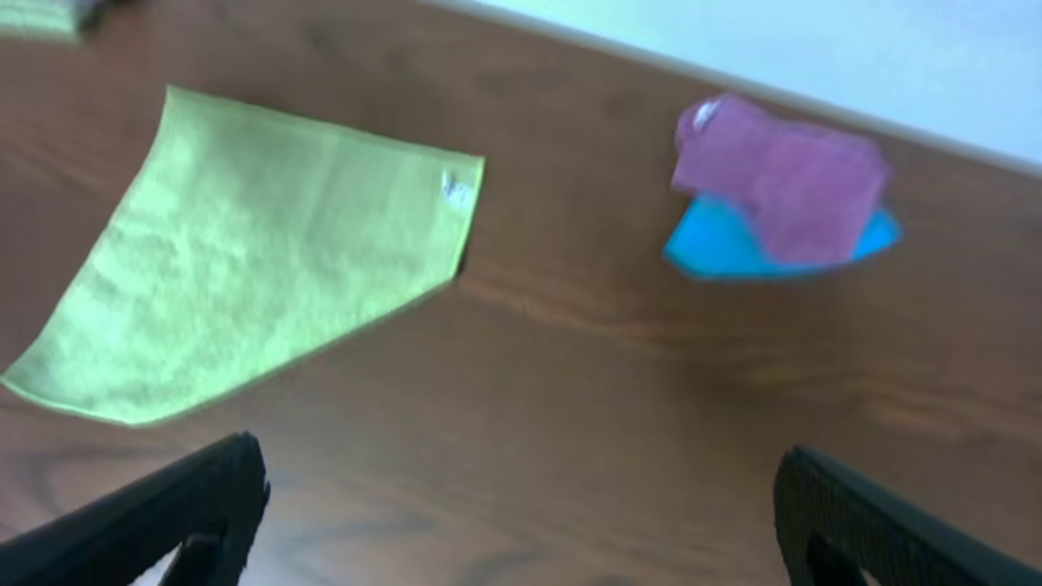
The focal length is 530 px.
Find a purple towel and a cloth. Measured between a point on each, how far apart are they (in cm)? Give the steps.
Purple towel: pixel (798, 171), depth ≈ 50.7 cm
Cloth: pixel (287, 228), depth ≈ 47.2 cm
Offset in the image plane ≈ 48.2 cm
Depth offset = 50.7 − 47.2 = 3.5 cm
Total distance = √(offset in the image plane² + depth offset²) = √(48.2² + 3.5²) = 48.3 cm
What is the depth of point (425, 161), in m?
0.515
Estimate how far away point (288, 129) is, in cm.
51.5
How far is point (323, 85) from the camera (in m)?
0.541
